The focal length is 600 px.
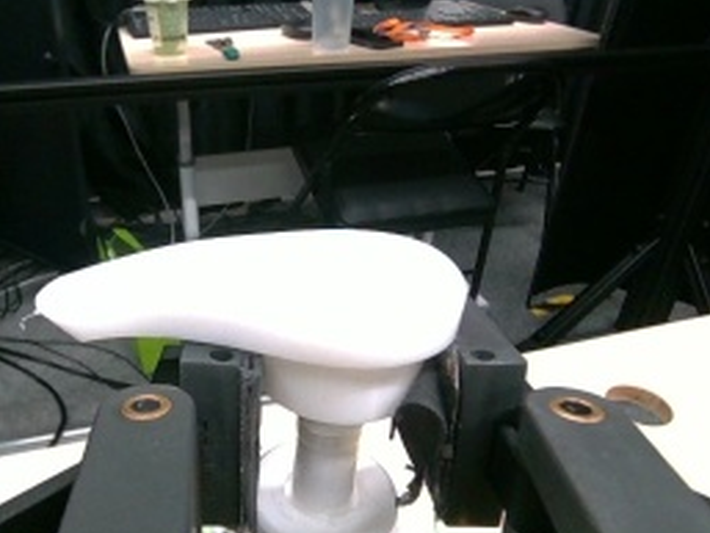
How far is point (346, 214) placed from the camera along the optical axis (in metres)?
1.295

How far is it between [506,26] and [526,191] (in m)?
1.138

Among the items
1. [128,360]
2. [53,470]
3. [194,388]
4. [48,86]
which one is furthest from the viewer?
[128,360]

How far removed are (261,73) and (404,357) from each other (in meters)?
0.964

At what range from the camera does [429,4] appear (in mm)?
1583

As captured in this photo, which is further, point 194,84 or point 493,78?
point 493,78

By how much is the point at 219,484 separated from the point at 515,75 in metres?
1.201

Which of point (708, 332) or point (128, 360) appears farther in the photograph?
point (128, 360)

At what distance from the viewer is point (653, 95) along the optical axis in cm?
136.0

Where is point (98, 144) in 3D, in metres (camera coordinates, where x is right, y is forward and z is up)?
(-0.767, 1.713, 0.364)

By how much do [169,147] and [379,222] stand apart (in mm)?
819

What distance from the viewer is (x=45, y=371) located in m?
1.361

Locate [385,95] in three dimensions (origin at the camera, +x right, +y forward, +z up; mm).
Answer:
(47, 1039, 289)

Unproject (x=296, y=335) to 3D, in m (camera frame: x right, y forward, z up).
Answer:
(-0.008, 0.082, -0.009)

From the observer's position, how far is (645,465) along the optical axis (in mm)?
66

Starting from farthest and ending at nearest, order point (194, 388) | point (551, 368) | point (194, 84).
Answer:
point (194, 84) > point (551, 368) > point (194, 388)

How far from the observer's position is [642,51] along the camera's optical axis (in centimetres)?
122.4

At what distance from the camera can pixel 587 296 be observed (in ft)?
5.254

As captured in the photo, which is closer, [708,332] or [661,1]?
[708,332]

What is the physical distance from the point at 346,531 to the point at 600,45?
1.359 m

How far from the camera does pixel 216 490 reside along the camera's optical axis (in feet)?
0.277

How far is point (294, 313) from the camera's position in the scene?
82 mm

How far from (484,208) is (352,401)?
1336mm
